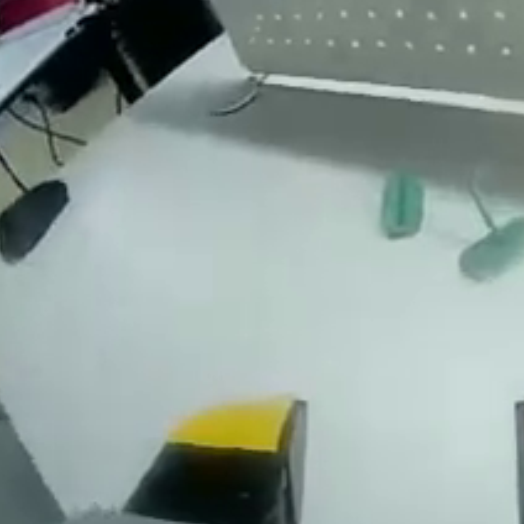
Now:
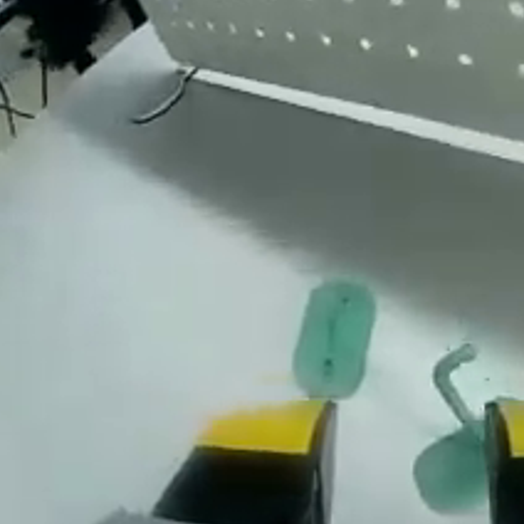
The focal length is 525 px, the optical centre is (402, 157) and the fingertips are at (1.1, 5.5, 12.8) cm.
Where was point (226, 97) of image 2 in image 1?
[295, 95]
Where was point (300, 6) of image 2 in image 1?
[365, 22]
